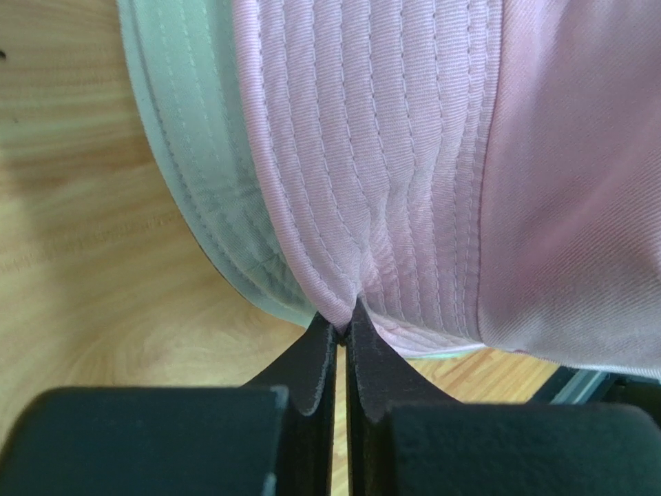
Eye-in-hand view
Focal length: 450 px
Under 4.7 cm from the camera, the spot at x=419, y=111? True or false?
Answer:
false
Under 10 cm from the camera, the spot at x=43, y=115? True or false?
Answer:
false
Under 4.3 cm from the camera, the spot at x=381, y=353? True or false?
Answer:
false
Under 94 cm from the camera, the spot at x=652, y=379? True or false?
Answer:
true
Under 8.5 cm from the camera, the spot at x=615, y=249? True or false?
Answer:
false
